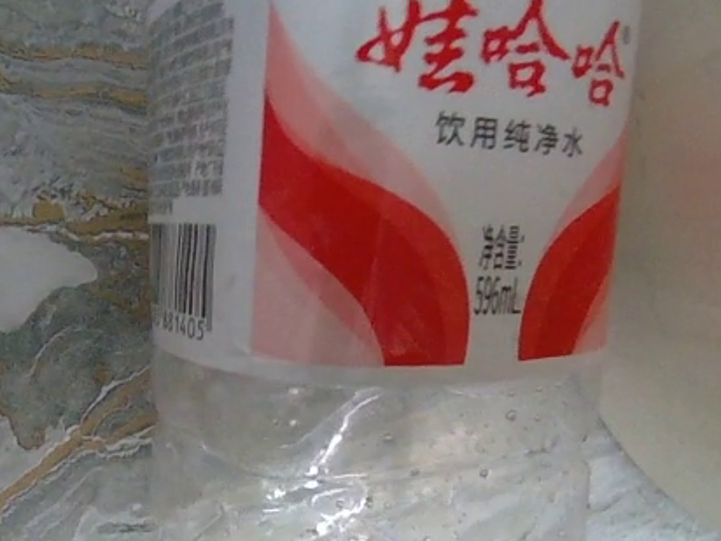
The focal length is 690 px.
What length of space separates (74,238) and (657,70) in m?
0.126

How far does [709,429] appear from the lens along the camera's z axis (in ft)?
0.551

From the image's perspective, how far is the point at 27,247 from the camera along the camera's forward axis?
0.124 m

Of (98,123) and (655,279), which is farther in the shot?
(655,279)

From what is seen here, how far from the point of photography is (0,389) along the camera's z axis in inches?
4.91

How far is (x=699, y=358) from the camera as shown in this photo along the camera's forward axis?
166 millimetres

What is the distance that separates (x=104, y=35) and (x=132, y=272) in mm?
43

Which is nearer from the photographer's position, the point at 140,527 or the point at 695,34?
the point at 140,527

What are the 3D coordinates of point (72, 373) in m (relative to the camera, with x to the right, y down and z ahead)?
(-0.056, 0.020, 0.128)

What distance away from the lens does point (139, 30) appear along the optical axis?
127 millimetres

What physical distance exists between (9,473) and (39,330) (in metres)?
0.030

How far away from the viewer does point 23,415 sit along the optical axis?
12.6cm

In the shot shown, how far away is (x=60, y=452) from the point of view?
0.422ft

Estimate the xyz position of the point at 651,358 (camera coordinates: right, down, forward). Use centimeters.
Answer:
(6.6, 2.0, 16.3)

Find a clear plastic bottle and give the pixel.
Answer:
(380, 347)

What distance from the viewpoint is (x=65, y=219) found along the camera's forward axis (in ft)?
0.412
